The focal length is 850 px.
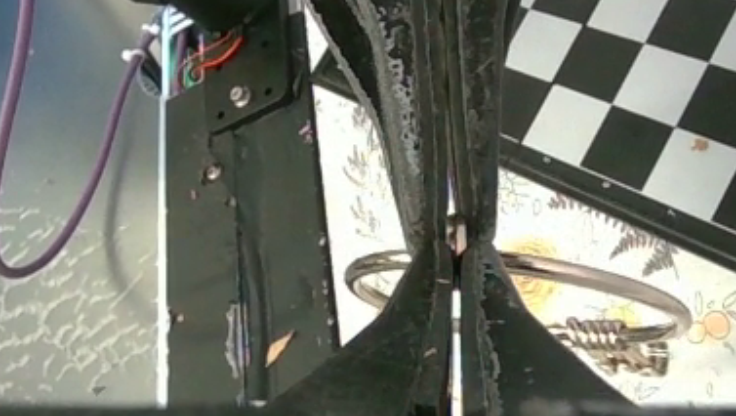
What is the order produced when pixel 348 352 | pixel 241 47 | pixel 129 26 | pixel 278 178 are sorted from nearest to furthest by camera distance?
pixel 348 352
pixel 278 178
pixel 241 47
pixel 129 26

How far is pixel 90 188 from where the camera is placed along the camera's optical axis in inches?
24.58

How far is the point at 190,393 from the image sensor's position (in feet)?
1.706

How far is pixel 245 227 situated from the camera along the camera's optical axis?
1.781 feet

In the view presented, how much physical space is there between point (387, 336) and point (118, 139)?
581 millimetres

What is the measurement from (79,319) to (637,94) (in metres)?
0.402

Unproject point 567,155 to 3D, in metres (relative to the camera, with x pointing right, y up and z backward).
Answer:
(0.100, 0.026, -0.413)

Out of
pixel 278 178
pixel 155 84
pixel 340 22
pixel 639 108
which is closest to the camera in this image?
pixel 340 22

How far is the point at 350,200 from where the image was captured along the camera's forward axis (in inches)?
19.93

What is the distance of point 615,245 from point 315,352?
0.590 ft

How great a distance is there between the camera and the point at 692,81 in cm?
38.7

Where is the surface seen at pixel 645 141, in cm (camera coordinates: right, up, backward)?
(13.3, 3.2, -39.1)

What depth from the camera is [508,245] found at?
438 millimetres

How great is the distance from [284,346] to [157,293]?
0.115 m

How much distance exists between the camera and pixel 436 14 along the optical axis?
136 mm

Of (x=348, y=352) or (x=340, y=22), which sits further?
(x=340, y=22)

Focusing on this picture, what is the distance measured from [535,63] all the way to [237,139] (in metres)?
0.222

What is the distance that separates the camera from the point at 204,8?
57.6cm

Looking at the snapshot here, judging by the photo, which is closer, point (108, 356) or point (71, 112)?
point (108, 356)

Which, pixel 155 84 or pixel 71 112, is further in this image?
pixel 71 112

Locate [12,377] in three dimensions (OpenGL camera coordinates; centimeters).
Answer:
(-24.2, -11.6, -61.9)

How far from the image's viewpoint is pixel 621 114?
40.3cm

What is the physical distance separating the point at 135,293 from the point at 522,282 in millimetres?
275
